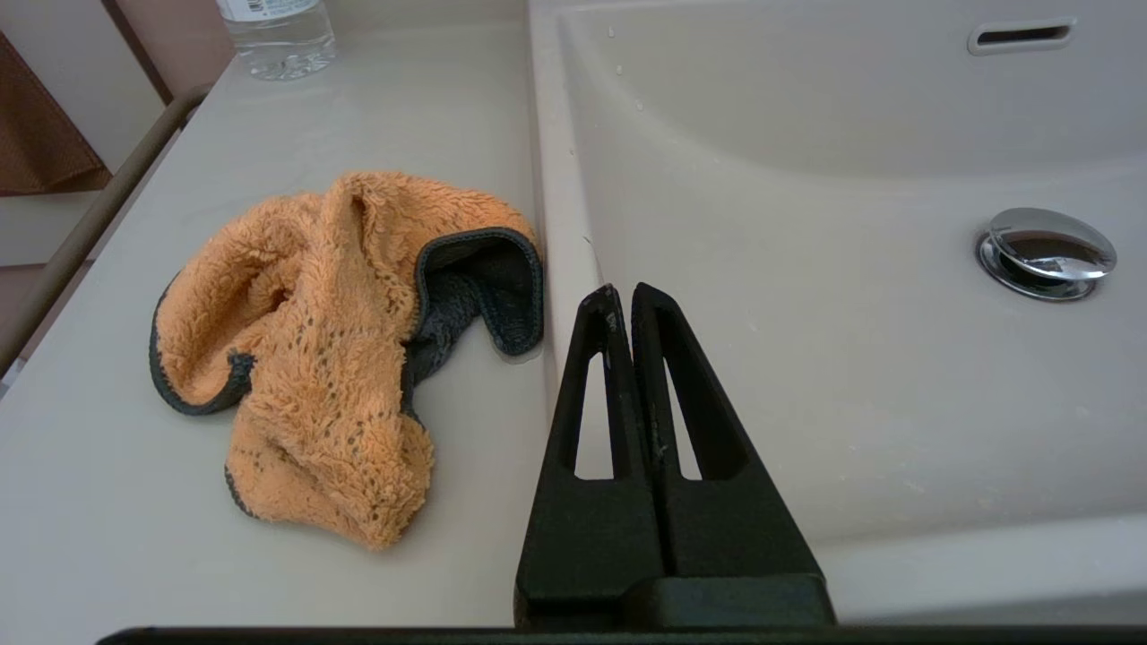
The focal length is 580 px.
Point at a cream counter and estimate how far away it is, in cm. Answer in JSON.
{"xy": [107, 502], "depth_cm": 20.2}
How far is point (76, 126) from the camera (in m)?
0.62
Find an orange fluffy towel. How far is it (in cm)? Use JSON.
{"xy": [313, 340], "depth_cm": 18.1}
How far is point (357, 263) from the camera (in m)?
0.20
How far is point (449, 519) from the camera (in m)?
0.19
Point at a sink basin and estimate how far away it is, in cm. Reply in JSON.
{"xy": [807, 359], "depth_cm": 28.8}
